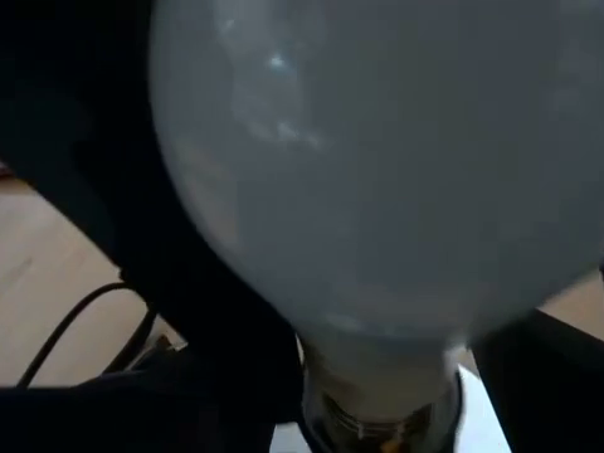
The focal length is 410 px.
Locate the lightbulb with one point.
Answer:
(424,164)

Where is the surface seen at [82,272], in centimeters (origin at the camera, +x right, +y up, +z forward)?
(-14.4, -3.1, 28.3)

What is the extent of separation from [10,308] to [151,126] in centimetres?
28.1

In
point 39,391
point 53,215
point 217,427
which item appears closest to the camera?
point 39,391

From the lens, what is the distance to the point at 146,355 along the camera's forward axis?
0.734 ft

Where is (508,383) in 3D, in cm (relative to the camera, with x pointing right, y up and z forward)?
(4.2, -3.2, 7.9)

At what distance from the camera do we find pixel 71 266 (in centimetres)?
29.0

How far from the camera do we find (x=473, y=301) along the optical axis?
0.162ft

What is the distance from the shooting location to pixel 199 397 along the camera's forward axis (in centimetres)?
5.5

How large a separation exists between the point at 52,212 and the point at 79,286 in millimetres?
109

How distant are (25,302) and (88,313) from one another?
51 mm

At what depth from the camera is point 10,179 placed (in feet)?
1.334

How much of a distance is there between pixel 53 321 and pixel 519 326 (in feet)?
0.864

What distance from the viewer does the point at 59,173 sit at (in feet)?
0.173

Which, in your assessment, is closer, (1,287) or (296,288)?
(296,288)

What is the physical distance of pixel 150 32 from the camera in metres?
0.047

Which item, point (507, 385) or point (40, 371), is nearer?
point (507, 385)

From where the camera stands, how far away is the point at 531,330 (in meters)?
0.073
